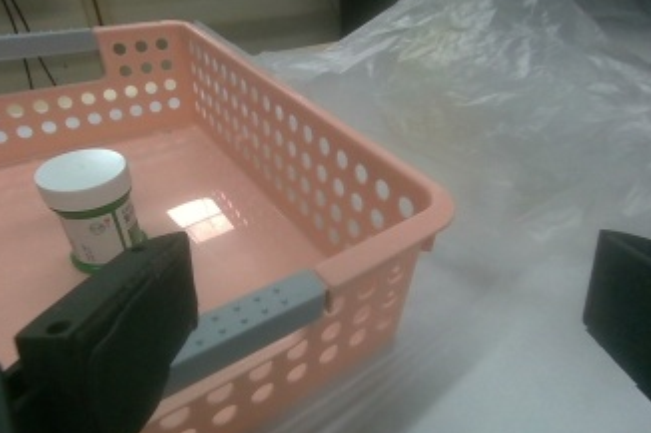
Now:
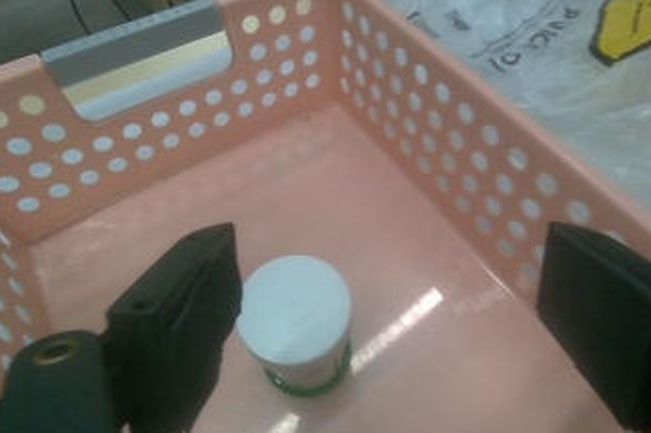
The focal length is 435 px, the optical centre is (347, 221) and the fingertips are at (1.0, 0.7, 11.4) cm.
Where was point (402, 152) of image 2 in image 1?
[235, 149]
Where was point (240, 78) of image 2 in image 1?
[111, 88]
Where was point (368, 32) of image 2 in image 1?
[208, 63]
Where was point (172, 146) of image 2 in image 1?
[50, 132]
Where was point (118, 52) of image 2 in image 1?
[11, 48]
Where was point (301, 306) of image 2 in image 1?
[88, 168]
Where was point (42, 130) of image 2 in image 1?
out of view
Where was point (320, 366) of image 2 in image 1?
[101, 218]
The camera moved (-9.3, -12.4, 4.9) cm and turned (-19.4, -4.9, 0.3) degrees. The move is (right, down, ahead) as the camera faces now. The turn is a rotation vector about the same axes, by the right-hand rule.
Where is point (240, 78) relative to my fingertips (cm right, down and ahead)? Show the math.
In image 1: (111, 88)
Lens distortion: small
With the camera's turn undone = (111, 88) rotated by (19.4, 4.9, -0.3) degrees = (119, -87)
Shift in y = -87 - 78 = -165 px
Pixels from centre = -87 - 221 = -308 px
Depth = (focal length × move down - pixels from centre × move ahead) / shift = (435 × (-12.4) - (-308) × 4.9) / (-165) = (-5394 - (-1509.2)) / (-165) = -3884.8 / (-165) = 23.5 cm
Right of the camera = (x - centre x) × depth / focal length = (240 - 347) × 23.5 / 435 = -5.8 cm
Down from the camera = (y - centre y) × depth / focal length = (78 - 221) × 23.5 / 435 = -7.7 cm
Offset = (right, down, depth) - fingertips = (-5.8, -7.7, 23.5) - (1.0, 0.7, 11.4) = (-6.8, -8.4, 12.1) cm
Between the fingers? no
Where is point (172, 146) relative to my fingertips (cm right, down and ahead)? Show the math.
In image 1: (50, 132)
Lens distortion: small
With the camera's turn undone = (50, 132) rotated by (19.4, 4.9, -0.3) degrees = (66, -28)
Shift in y = -28 - 146 = -174 px
Pixels from centre = -28 - 221 = -249 px
Depth = (focal length × move down - pixels from centre × move ahead) / shift = (435 × (-12.4) - (-249) × 4.9) / (-174) = (-5394 - (-1220.1)) / (-174) = -4173.9 / (-174) = 24.0 cm
Right of the camera = (x - centre x) × depth / focal length = (172 - 347) × 24.0 / 435 = -9.7 cm
Down from the camera = (y - centre y) × depth / focal length = (146 - 221) × 24.0 / 435 = -4.1 cm
Offset = (right, down, depth) - fingertips = (-9.7, -4.1, 24.0) - (1.0, 0.7, 11.4) = (-10.7, -4.8, 12.6) cm
Between the fingers? no
